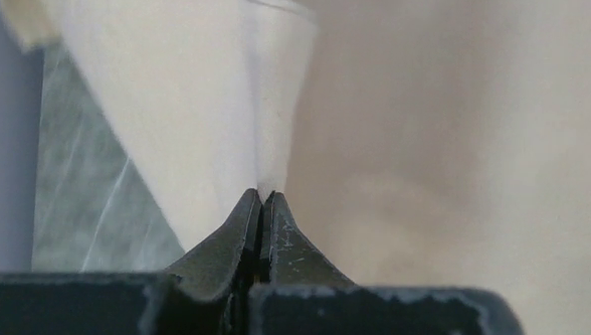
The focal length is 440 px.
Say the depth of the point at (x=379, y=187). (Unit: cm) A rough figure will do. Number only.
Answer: 24
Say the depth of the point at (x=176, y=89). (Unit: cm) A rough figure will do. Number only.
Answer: 27
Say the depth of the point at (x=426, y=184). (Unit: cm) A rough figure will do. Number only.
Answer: 24
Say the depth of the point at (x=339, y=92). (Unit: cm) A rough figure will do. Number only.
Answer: 25
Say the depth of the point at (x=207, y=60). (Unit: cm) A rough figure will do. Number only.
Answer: 26
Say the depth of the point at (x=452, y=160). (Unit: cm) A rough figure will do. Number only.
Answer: 24
